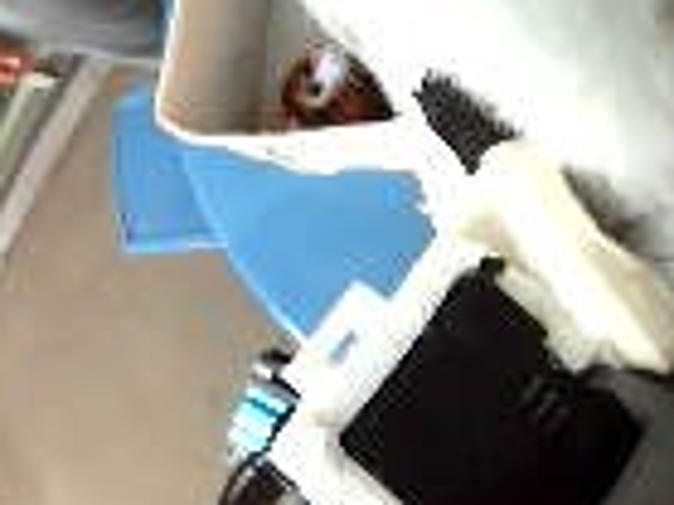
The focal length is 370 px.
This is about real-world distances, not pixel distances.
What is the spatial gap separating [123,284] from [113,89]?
3.260 ft

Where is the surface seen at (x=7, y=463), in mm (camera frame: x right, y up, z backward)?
(-2764, -1857, -1950)

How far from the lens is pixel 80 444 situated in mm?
1579

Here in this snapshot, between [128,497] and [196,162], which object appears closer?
[196,162]

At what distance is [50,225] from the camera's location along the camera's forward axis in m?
1.700

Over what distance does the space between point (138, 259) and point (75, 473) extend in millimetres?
1544

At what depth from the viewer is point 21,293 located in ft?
5.979

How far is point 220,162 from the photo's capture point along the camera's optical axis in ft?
1.440

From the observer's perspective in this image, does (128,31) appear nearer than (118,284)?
Yes

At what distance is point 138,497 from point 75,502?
30.82 inches

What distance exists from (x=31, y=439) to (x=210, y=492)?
69.62 inches

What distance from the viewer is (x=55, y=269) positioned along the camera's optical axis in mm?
1671

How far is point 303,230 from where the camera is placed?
405 mm

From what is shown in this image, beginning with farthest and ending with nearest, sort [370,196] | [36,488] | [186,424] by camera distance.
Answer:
[36,488], [186,424], [370,196]

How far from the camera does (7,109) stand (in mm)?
1433

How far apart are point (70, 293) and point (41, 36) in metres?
1.621

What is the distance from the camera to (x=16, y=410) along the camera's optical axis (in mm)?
1858

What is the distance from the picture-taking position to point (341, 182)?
391 mm

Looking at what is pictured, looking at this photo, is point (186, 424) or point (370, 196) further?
point (186, 424)

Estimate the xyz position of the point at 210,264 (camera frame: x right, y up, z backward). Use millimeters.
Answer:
(-462, -38, -1327)

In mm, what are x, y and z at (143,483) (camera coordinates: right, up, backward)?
(-888, -1157, -1411)

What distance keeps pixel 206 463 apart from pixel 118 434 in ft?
1.934

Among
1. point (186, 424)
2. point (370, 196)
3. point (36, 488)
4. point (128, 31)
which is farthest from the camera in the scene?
point (36, 488)
